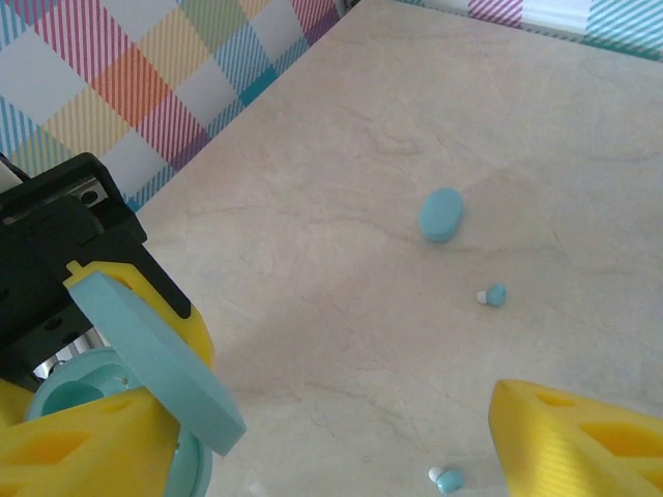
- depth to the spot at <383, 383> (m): 0.397
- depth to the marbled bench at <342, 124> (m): 0.590
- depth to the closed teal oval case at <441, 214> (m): 0.436
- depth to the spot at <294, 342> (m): 0.451
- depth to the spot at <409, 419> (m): 0.374
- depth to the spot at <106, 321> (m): 0.095
